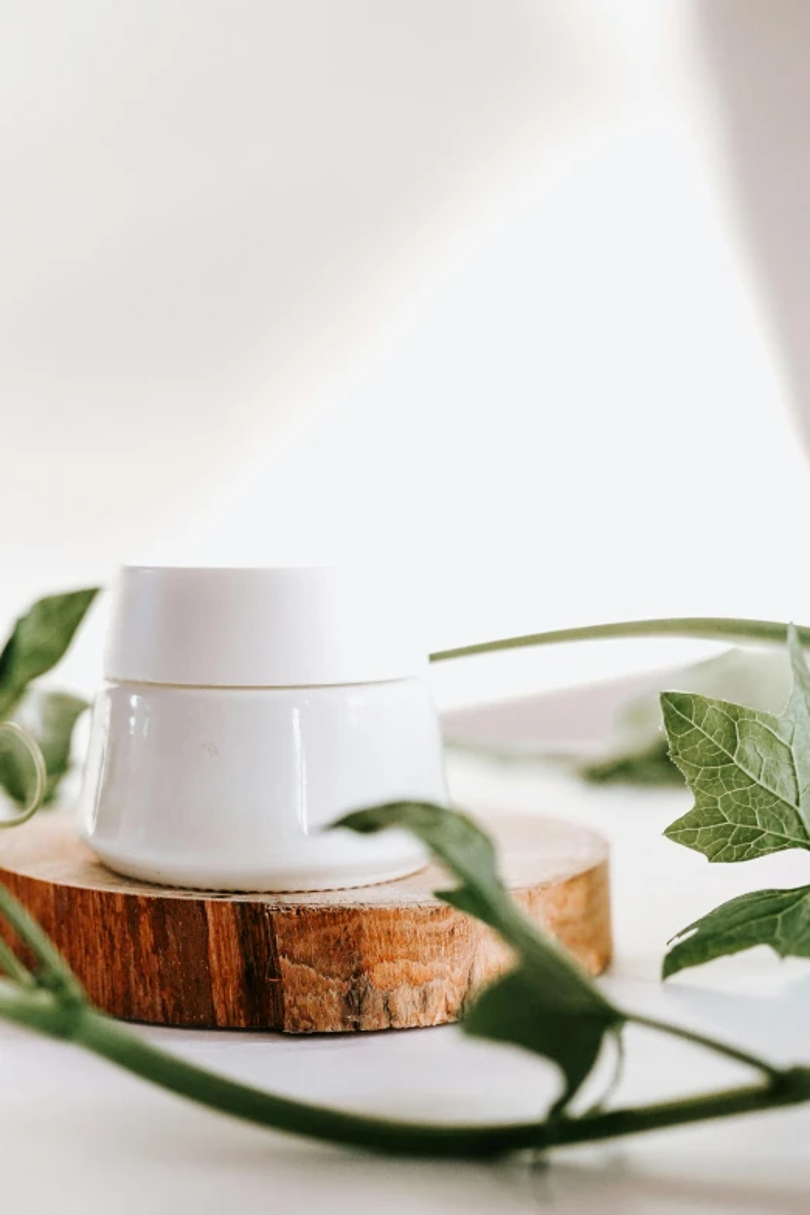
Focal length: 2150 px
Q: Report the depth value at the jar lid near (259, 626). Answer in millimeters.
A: It's about 424 millimeters away.
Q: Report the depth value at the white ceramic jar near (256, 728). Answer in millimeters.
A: It's about 423 millimeters away.
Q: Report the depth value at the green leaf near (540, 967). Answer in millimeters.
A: It's about 310 millimeters away.
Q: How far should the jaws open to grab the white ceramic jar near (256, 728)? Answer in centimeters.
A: 7.0 centimeters, roughly.
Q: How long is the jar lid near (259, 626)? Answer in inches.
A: Somewhere around 2.4 inches.
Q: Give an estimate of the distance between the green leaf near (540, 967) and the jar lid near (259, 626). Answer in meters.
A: 0.133 meters
